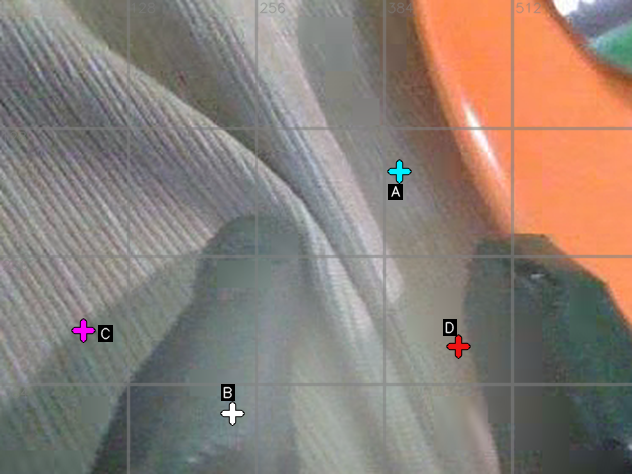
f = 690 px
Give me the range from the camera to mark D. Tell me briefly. Depth: 9.9 centimetres.
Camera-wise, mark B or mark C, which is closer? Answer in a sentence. Mark B is in front.
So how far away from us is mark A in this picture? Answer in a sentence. The camera is 11.1 centimetres from mark A.
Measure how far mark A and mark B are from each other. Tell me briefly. roughly 5.8 centimetres
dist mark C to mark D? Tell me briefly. Estimated: 5.2 centimetres.
